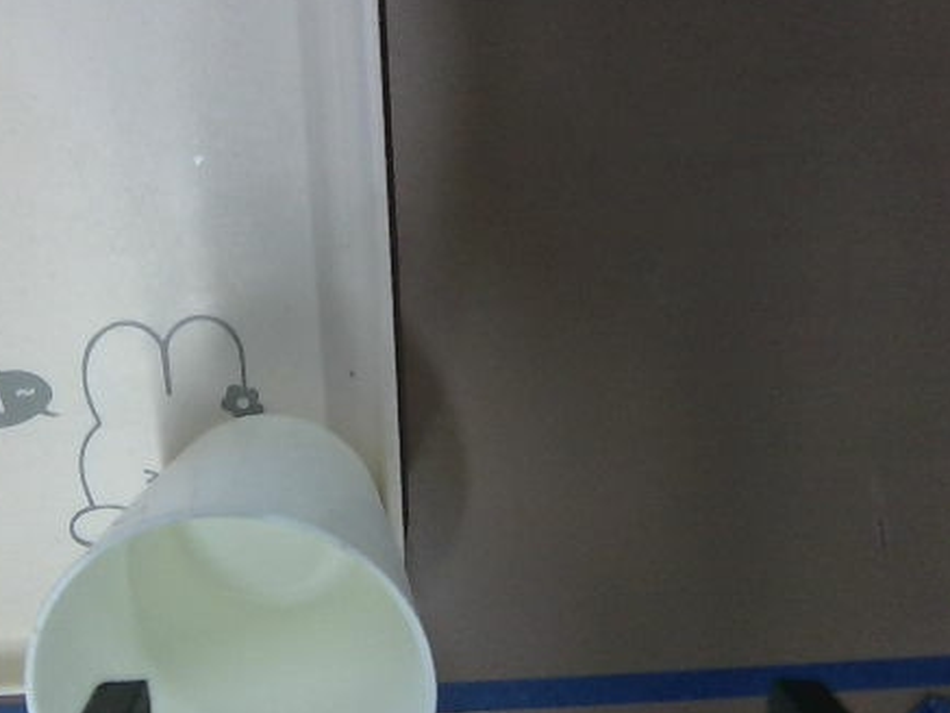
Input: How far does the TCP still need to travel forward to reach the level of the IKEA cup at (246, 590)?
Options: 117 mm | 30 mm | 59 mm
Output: 117 mm
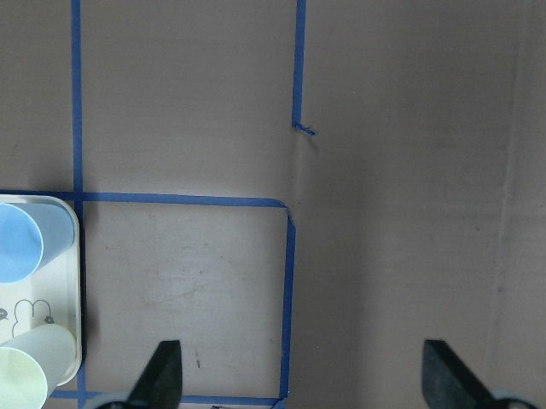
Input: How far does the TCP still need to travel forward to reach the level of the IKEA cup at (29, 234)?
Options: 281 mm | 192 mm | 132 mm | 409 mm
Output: 281 mm
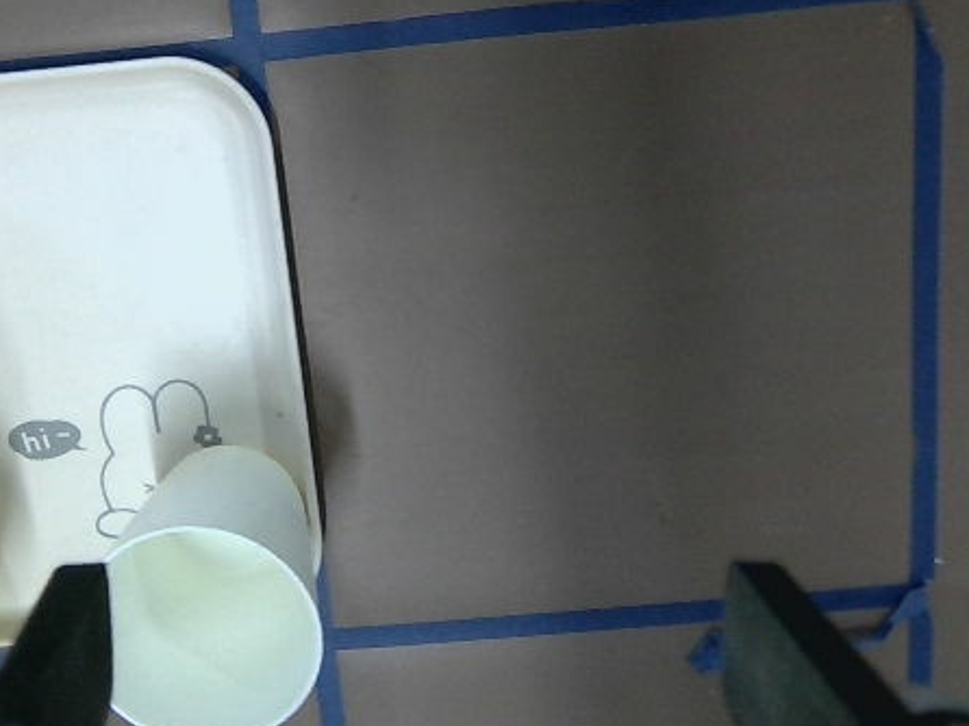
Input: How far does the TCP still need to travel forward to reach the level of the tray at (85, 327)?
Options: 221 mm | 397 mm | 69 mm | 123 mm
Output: 221 mm
